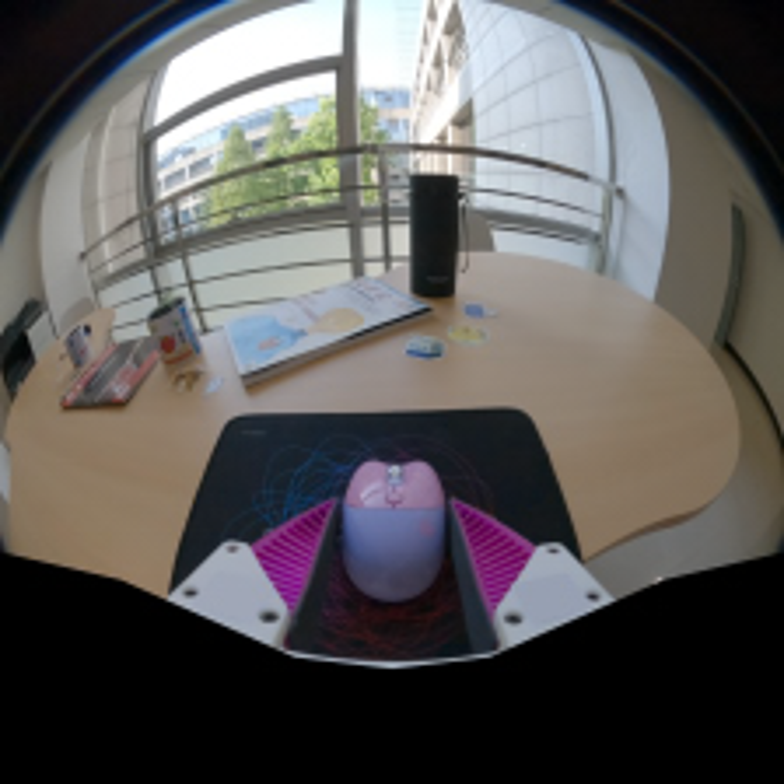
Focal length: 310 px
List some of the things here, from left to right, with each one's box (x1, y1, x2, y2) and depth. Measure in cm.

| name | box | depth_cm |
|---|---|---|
| mug | [147, 298, 203, 364] | 33.5 |
| black mouse pad | [172, 410, 581, 658] | 23.5 |
| white book | [224, 276, 430, 385] | 38.1 |
| pink and purple computer mouse | [343, 462, 444, 602] | 15.7 |
| small sticker | [406, 336, 444, 360] | 37.7 |
| black cylindrical speaker | [410, 175, 458, 298] | 39.3 |
| small sticker | [448, 326, 486, 346] | 40.2 |
| small sticker | [466, 301, 497, 318] | 46.5 |

